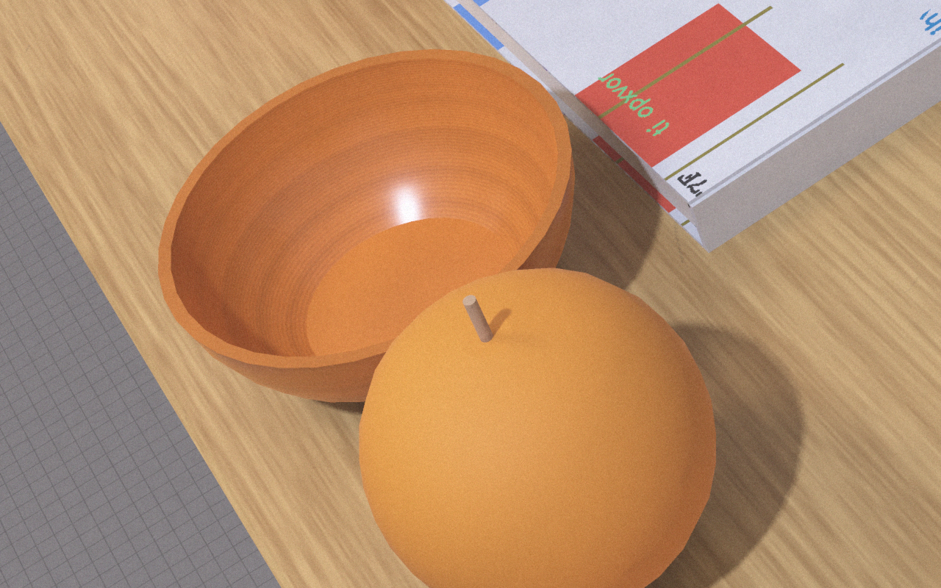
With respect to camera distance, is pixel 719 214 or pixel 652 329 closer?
pixel 652 329

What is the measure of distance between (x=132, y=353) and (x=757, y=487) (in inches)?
59.60

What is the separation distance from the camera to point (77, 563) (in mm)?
1833

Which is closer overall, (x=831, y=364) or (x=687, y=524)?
(x=687, y=524)

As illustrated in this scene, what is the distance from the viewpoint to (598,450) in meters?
0.443

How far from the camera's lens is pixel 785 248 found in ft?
1.751

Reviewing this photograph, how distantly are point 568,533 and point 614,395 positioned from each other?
2.6 cm

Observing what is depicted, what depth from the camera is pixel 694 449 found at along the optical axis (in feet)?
1.496

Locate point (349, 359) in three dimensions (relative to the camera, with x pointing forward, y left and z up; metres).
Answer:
(0.501, 0.024, -0.013)

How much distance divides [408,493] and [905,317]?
0.119 meters

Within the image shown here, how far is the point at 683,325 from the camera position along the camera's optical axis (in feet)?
1.731

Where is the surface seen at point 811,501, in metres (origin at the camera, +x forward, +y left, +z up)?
(0.485, -0.066, -0.040)

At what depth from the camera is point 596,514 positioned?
17.49 inches

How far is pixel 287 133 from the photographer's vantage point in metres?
0.569

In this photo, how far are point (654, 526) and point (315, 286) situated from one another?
0.462ft

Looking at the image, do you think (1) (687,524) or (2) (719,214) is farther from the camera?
(2) (719,214)

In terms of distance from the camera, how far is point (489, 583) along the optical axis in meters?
0.453
